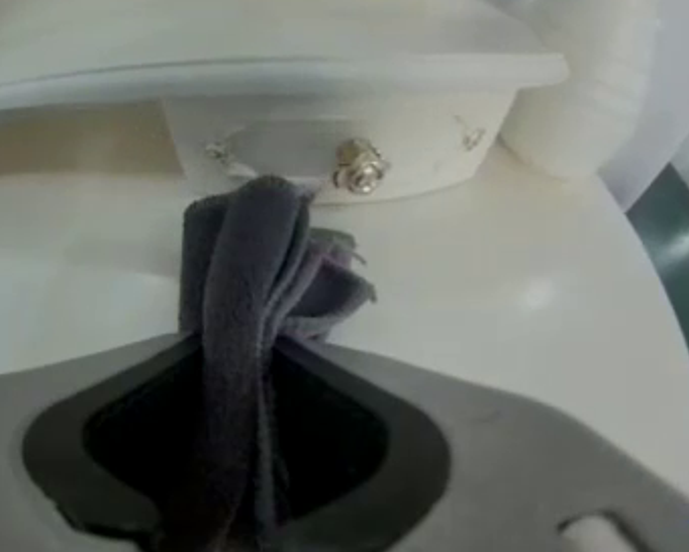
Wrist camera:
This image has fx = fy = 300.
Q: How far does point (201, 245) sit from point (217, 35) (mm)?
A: About 85 mm.
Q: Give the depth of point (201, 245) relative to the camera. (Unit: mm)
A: About 106 mm.
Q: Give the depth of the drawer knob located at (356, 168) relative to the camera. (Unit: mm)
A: About 125 mm.
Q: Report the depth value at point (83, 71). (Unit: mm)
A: About 65 mm.
